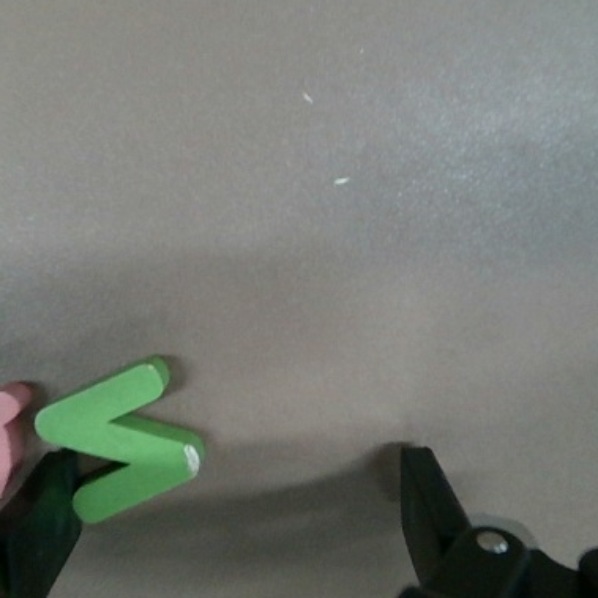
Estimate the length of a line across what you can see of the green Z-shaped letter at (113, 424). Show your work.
True size: about 3.0 cm
Endpoints: (94, 383), (147, 498)
Size in pixels = sqrt((147 - 94)^2 + (498 - 383)^2) = 127 px
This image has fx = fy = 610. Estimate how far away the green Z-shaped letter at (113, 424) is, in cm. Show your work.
Depth = focal length * true size / size in pixels = 610 * 3.0 / 127 = 14.4 cm
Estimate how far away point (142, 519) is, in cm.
15.0
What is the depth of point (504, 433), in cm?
15.2
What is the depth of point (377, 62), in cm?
15.1
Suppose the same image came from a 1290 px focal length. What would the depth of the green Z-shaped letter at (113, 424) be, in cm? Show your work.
Depth = focal length * true size / size in pixels = 1290 * 3.0 / 127 = 30.5 cm
